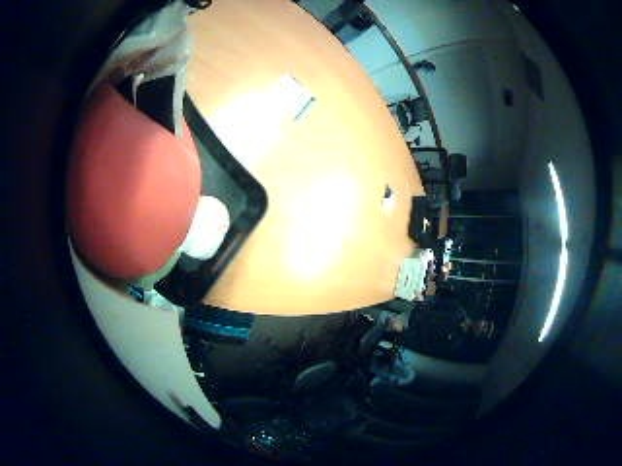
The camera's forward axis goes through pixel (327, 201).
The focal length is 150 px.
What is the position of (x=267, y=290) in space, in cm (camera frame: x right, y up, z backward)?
(-19.1, -29.3, -38.6)

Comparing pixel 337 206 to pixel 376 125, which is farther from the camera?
pixel 376 125

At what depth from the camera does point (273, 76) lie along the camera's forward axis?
0.400 meters

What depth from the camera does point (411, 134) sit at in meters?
2.899

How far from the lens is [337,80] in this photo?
2.035 feet

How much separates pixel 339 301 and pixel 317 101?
90.3cm

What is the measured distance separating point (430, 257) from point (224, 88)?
73.65 inches

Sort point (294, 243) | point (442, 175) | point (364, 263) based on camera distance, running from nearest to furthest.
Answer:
point (294, 243) → point (364, 263) → point (442, 175)

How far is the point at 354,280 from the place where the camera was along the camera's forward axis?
2.209ft

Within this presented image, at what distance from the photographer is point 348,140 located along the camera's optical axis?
65.7cm

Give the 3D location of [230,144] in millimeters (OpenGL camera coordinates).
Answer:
(-264, 143, -332)

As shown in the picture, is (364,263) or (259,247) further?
(364,263)

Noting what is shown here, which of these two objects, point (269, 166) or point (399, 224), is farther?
point (399, 224)

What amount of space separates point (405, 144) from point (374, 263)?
42.75 inches

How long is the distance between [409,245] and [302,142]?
132.7cm

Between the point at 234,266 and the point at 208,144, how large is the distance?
320 mm

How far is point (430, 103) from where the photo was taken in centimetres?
208.0

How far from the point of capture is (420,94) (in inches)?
79.33

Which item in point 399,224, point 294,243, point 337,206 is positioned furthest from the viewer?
point 399,224

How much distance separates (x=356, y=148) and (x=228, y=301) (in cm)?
79.7

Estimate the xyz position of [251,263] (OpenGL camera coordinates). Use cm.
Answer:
(-21.9, -18.9, -36.4)

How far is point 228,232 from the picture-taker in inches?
12.34

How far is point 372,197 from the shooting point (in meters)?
0.779
